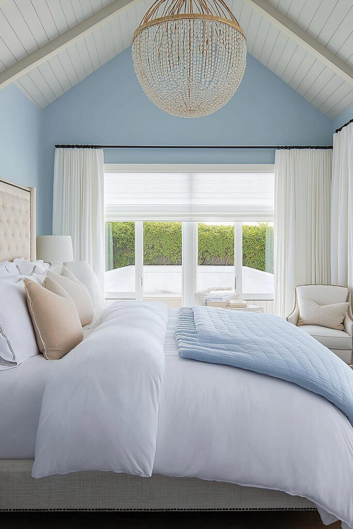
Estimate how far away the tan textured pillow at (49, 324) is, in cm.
202.0
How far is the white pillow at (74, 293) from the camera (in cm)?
270.5
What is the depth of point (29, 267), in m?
2.871
